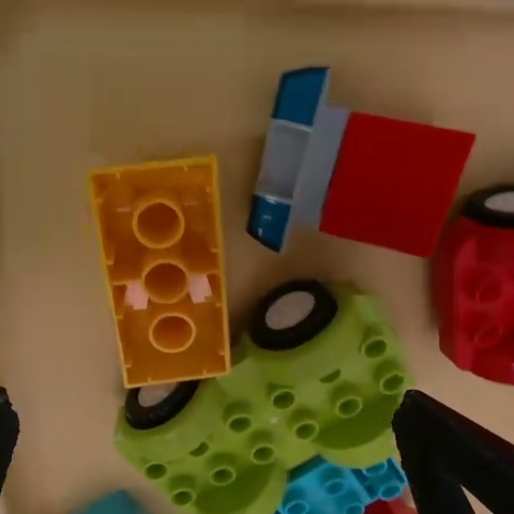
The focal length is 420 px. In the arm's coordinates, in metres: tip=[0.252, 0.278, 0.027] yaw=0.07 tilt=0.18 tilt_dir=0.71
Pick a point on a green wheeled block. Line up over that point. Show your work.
Green wheeled block: at (268, 423)
Where the gripper would land: (188, 341)
Gap right in the image ≈ 0.026 m
Gap up in the image ≈ -0.035 m
Image right, in the arm's axes = (cos(yaw), sin(yaw)) = (cos(0.07), sin(0.07)) = (0.998, 0.070)
Image up, in the arm's axes = (-sin(yaw), cos(yaw)) = (-0.070, 0.998)
Move = gap right × image right + gap up × image up = 0.026 × (0.998, 0.070) + (-0.035) × (-0.070, 0.998) = (0.028, -0.033) m
New position = tip + move = (0.252, 0.278) + (0.028, -0.033) = (0.280, 0.245) m
Length of the move = √(0.028² + (-0.033)²) = 0.043 m
Lined up before the move (within 0.02 m)? 0.043 ≥ 0.02, so no
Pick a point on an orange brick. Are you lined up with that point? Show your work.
Orange brick: at (163, 252)
Where the gripper would land: (188, 341)
Gap right in the image ≈ -0.006 m
Gap up in the image ≈ 0.026 m
Image right, in the arm's axes = (cos(yaw), sin(yaw)) = (cos(0.07), sin(0.07)) = (0.998, 0.070)
Image up, in the arm's axes = (-sin(yaw), cos(yaw)) = (-0.070, 0.998)
Move = gap right × image right + gap up × image up = -0.006 × (0.998, 0.070) + 0.026 × (-0.070, 0.998) = (-0.008, 0.026) m
New position = tip + move = (0.252, 0.278) + (-0.008, 0.026) = (0.244, 0.304) m
Length of the move = √((-0.008)² + 0.026²) = 0.027 m
Lined up (within 0.02 m)? 0.027 ≥ 0.02, so no
